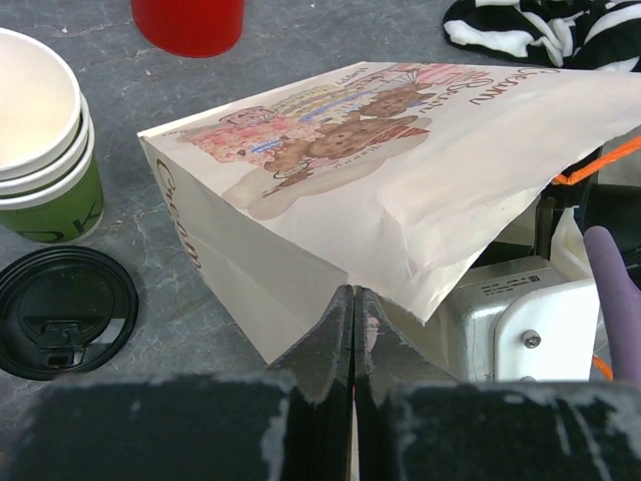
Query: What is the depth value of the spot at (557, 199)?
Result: 16.8 cm.
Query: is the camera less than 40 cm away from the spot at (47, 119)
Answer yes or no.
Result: Yes.
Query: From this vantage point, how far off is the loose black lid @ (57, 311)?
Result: 32.1 cm.
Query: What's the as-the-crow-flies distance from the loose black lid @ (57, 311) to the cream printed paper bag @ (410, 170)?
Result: 28.0 cm.
